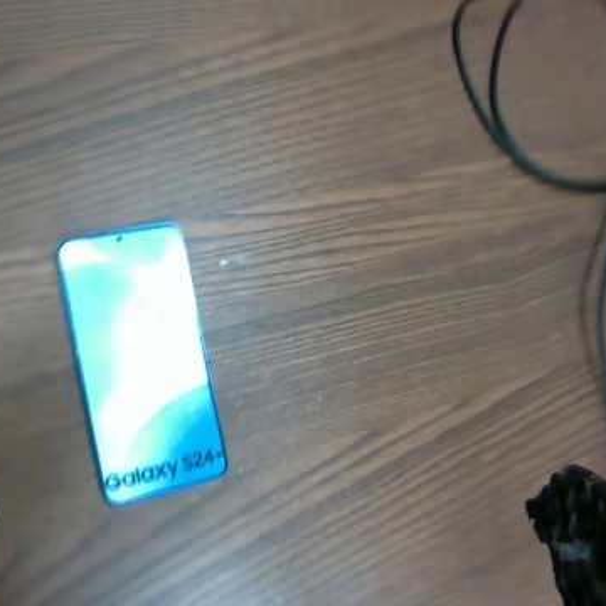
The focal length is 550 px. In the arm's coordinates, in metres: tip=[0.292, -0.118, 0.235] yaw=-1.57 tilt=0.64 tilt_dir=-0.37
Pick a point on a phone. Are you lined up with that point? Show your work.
Phone: pixel (123, 268)
Where the gripper would land if lowered vertically: (139, 412)
Gap right in the image: about -0.012 m
Gap up in the image: about 0.086 m
Image right, in the arm's axes = (cos(yaw), sin(yaw)) = (cos(-1.57), sin(-1.57)) = (0.001, -1.000)
Image up, in the arm's axes = (-sin(yaw), cos(yaw)) = (1.000, 0.001)
Move = gap right * image right + gap up * image up = -0.012 * (0.001, -1.000) + 0.086 * (1.000, 0.001) = (0.086, 0.012) m
New position = tip + move = (0.292, -0.118) + (0.086, 0.012) = (0.378, -0.106) m
Distance to move = sqrt(0.086^2 + 0.012^2) = 0.087 m
Lined up (within 0.02 m)? 0.087 >= 0.02, so no
